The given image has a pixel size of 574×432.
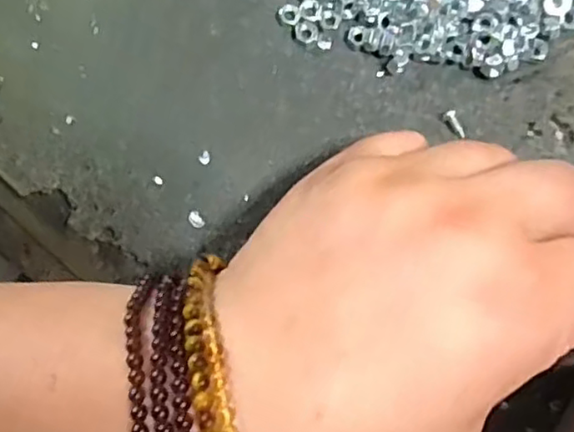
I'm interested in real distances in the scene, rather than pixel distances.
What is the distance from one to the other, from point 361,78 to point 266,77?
0.03 metres

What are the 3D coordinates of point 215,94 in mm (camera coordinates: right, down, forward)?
(-26, -44, 223)

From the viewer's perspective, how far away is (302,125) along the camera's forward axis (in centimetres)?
22.3

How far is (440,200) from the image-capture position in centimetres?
15.9

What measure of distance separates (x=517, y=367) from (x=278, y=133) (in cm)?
11.1

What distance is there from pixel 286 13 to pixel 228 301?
0.12 m

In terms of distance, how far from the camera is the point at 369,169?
0.17 meters

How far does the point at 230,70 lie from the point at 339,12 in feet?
0.15

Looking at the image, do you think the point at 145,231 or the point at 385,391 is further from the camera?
the point at 145,231

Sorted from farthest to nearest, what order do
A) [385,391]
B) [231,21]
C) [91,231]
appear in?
[231,21]
[91,231]
[385,391]

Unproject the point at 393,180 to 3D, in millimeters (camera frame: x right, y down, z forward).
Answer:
(27, -10, 168)

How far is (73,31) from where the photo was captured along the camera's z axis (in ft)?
0.74

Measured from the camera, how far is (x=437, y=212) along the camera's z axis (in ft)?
0.52

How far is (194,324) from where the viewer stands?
0.16 metres

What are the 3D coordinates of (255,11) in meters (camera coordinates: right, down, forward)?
(-0.012, -0.077, 0.230)

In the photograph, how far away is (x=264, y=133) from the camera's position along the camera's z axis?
22.3 centimetres

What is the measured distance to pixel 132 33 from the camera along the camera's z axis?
0.738ft

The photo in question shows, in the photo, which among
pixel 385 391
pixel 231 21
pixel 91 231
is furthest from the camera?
pixel 231 21

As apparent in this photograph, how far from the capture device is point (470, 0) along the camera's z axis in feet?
0.72

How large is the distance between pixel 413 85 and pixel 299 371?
123 mm

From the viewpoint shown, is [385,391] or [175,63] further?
[175,63]

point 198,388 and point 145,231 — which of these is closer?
point 198,388
